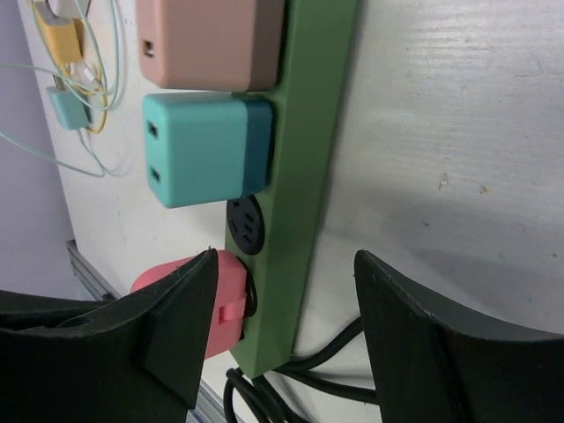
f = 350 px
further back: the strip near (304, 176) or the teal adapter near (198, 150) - the strip
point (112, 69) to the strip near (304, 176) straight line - 28cm
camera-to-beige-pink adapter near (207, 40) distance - 11cm
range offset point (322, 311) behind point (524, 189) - 9cm
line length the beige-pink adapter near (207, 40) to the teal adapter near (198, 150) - 4cm
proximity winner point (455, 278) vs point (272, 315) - point (455, 278)
